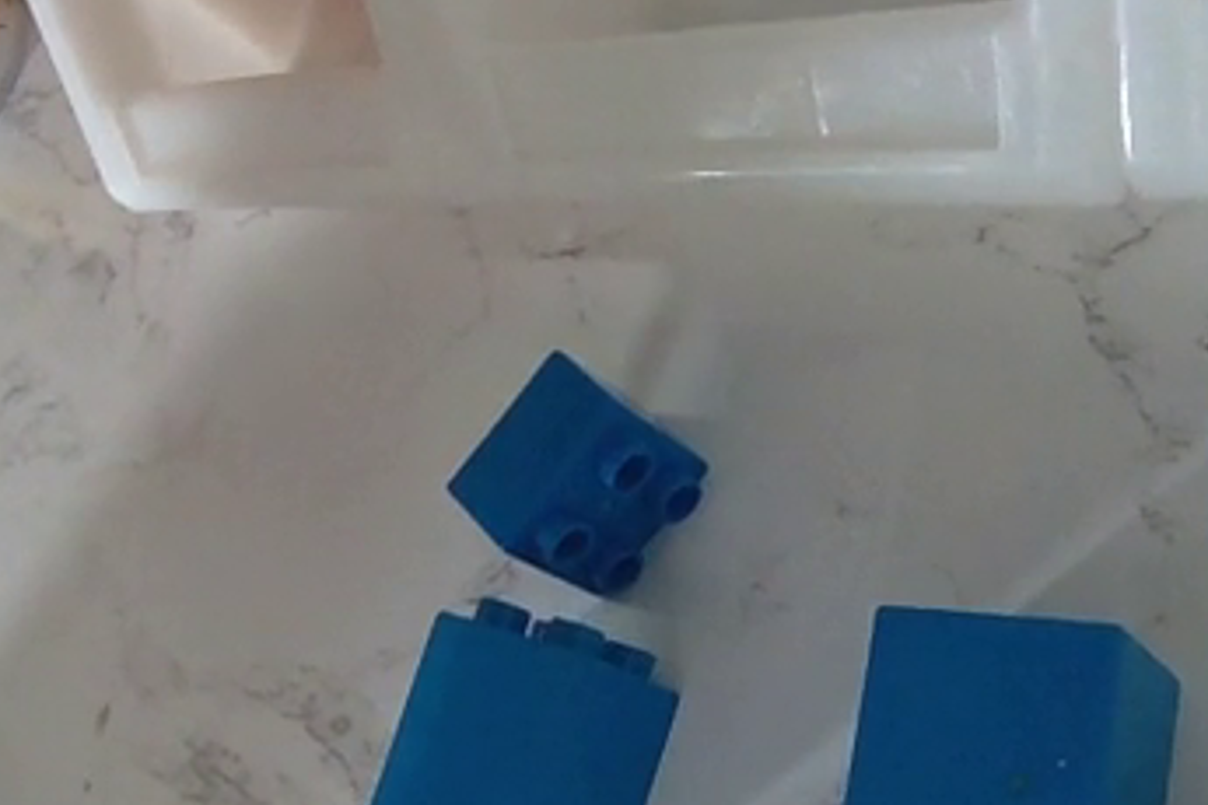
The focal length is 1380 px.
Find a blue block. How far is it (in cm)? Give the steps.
Pixel: (526, 754)
Edges: (406, 711), (648, 791)
Size in pixels = √((648 − 406)² + (791 − 711)²) = 255 px
True size ≈ 4.3 cm
Depth = focal length × true size ÷ size in pixels = 1380 × 4.3 ÷ 255 = 23.3 cm
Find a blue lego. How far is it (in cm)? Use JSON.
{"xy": [1017, 736], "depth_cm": 17.0}
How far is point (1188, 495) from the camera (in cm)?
19.6
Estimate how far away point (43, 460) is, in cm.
38.3
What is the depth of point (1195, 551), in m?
0.193
